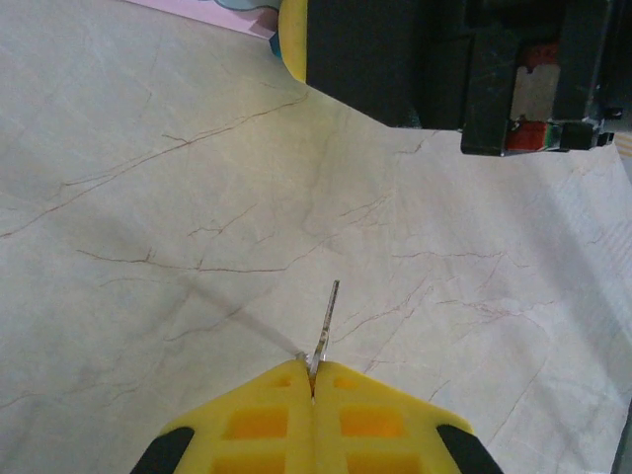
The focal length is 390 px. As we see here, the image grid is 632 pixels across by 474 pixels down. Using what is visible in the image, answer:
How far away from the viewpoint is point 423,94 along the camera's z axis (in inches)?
3.67

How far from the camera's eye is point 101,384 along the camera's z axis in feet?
0.297

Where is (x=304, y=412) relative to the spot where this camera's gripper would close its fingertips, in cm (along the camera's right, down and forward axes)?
(-0.2, -0.4, -2.4)

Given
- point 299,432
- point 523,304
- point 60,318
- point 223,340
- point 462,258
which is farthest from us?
point 523,304

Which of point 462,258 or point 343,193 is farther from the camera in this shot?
point 462,258

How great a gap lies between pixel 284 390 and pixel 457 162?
0.188m

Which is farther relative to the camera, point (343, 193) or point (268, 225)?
point (343, 193)

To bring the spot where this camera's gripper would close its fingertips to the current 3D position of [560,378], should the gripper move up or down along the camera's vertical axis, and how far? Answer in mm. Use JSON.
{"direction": "down", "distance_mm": 52}

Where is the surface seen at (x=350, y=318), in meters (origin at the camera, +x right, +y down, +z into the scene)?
(0.015, 0.030, 0.144)

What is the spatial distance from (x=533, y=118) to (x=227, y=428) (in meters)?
0.077

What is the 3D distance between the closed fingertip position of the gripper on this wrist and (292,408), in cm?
2.3

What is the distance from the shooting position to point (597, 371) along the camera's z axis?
10.90 inches

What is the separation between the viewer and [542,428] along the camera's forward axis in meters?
0.210

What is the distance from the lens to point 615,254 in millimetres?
378

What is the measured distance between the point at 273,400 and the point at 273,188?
0.262ft

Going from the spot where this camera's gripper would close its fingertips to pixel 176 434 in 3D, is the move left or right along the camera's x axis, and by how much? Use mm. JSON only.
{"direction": "left", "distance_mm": 22}

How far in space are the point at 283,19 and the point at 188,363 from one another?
102 mm

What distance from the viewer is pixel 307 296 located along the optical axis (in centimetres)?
13.4

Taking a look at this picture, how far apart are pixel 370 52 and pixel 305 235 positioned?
6.5 centimetres

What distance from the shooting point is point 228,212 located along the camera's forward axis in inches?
4.84

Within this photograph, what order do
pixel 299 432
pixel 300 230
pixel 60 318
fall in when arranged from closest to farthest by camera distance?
1. pixel 299 432
2. pixel 60 318
3. pixel 300 230

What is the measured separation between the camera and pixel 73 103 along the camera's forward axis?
0.335 ft

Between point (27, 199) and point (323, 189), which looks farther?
point (323, 189)

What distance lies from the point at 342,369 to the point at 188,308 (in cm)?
4.8

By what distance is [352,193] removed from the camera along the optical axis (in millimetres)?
161

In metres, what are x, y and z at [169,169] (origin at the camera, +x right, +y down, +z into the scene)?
(-0.042, -0.020, 0.114)

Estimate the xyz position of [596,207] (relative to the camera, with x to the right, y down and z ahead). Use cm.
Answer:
(28.0, -3.0, 37.5)
